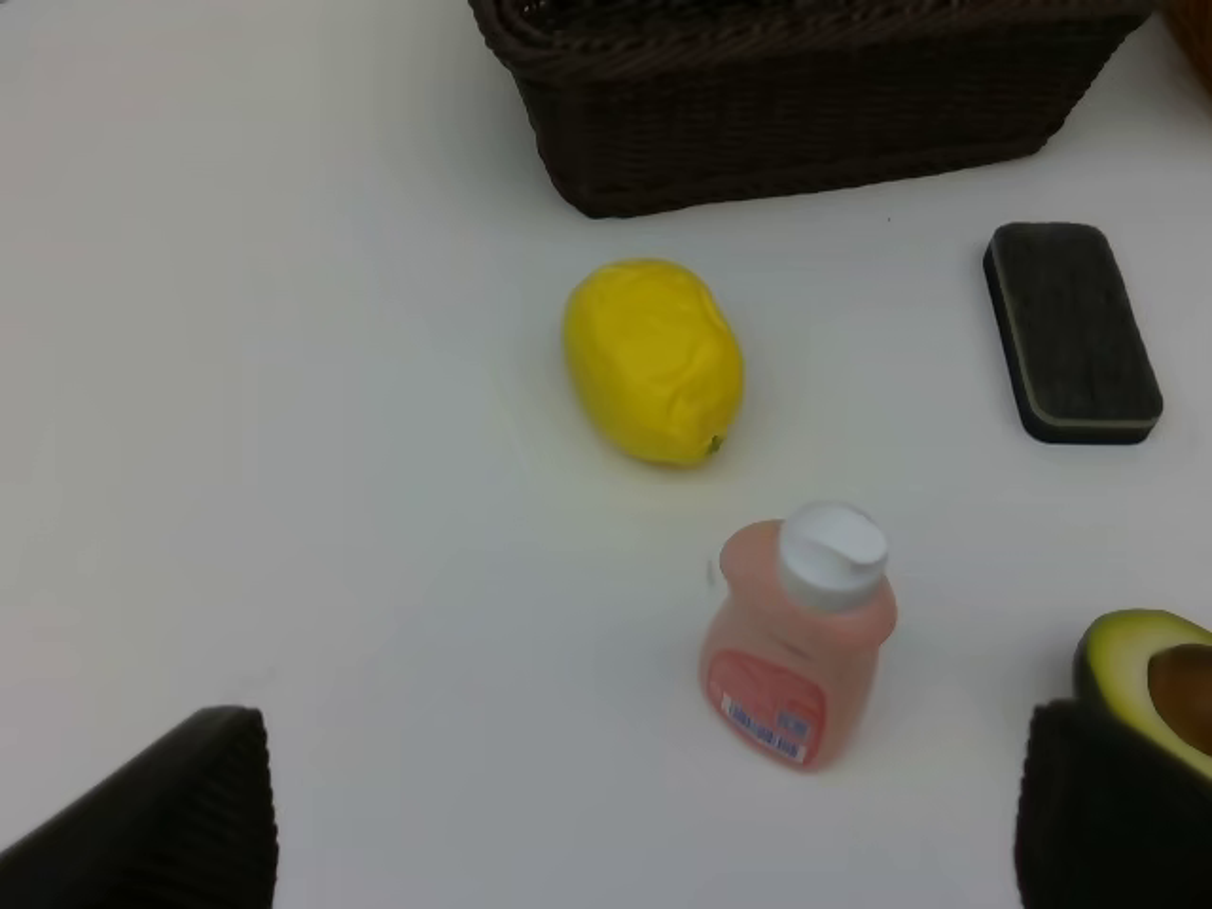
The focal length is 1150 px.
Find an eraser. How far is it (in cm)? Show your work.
Position in the image: (1069, 332)
Edges: (1004, 350), (1133, 319)
Apparent size = √((1133 − 1004)² + (350 − 319)²) = 133 px
True size ≈ 5.5 cm
Distance from the camera = focal length × true size / apparent size = 1150 × 5.5 / 133 = 47.6 cm
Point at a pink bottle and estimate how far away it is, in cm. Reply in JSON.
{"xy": [798, 637], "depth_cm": 33.2}
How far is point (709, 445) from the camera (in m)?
0.42
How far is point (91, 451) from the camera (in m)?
0.44
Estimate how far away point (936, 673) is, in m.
0.38
